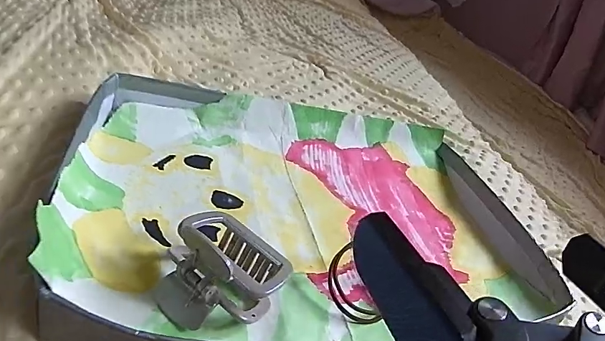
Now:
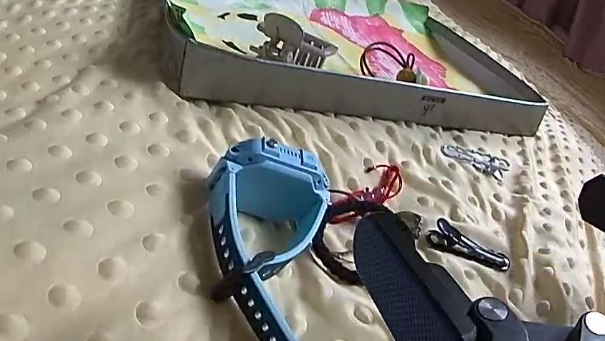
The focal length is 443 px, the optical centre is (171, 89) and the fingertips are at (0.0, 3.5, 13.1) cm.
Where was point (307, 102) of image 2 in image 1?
out of view
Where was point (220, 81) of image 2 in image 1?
[91, 339]
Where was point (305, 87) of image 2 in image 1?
out of view
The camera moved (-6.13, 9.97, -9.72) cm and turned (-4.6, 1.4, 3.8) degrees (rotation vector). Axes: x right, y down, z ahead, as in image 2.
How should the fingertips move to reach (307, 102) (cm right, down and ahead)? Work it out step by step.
Match in image 1: out of view, so can't triangulate
Estimated depth ≈ 27.6 cm
Right of the camera ≈ 8.7 cm
Down from the camera ≈ 0.8 cm
Offset = (right, down, depth) - fingertips = (8.7, 0.8, 27.6) - (0.0, 3.5, 13.1) = (8.7, -2.7, 14.5) cm
If I closed now, would that point be between the fingertips? no
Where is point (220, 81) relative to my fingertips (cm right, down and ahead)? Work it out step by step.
Match in image 1: (91, 339)
Lens distortion: too large to triangulate
Estimated depth ≈ 26.8 cm
Right of the camera = (x - centre x) * depth / focal length = (220 - 171) * 26.8 / 443 = 3.0 cm
Down from the camera = (y - centre y) * depth / focal length = (81 - 89) * 26.8 / 443 = -0.5 cm
Offset = (right, down, depth) - fingertips = (3.0, -0.5, 26.8) - (0.0, 3.5, 13.1) = (3.0, -4.0, 13.7) cm
If I closed now, would that point be between the fingertips? no
